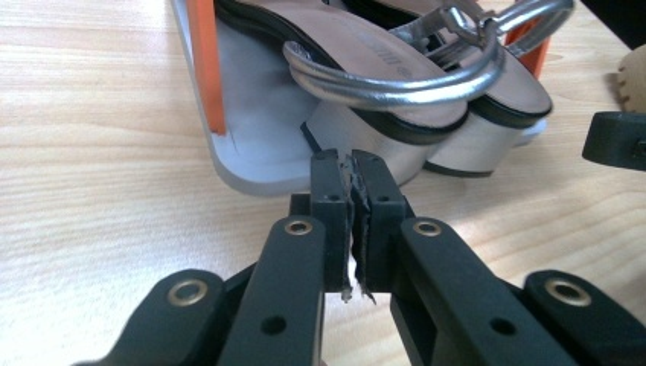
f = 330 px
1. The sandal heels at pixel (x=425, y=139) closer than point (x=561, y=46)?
Yes
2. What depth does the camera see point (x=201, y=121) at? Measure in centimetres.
16.9 centimetres
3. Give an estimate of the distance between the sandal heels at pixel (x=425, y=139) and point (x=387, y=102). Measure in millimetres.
35 millimetres
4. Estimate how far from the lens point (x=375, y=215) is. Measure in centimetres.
8.1 centimetres
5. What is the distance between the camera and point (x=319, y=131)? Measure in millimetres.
160 millimetres
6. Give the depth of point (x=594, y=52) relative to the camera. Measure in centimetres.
36.7 centimetres
